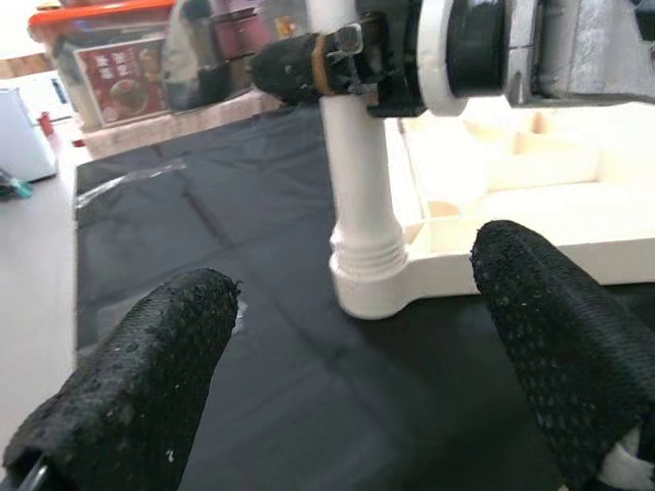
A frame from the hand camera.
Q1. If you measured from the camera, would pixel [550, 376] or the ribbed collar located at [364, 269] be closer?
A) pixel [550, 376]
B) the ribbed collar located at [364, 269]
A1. A

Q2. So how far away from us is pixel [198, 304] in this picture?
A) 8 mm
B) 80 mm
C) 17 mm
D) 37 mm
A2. B

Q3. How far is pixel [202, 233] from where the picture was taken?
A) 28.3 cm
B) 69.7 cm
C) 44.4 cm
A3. C

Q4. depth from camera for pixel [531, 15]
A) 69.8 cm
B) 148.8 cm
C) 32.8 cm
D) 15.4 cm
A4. D

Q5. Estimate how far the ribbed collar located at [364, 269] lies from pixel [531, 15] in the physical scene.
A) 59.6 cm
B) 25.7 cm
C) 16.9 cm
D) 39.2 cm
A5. C

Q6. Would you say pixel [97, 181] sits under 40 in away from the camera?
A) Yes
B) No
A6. A

